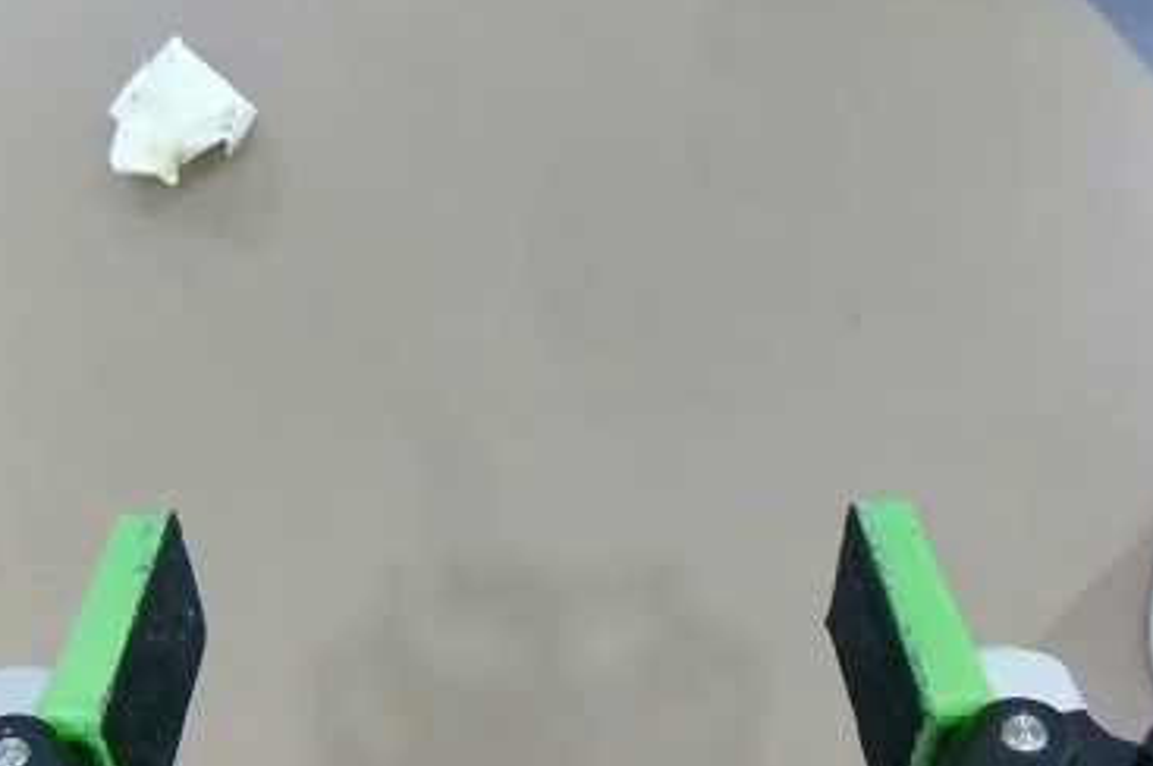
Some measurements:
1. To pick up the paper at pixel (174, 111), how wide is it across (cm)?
About 5.7 centimetres
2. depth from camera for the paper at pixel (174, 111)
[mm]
About 471 millimetres
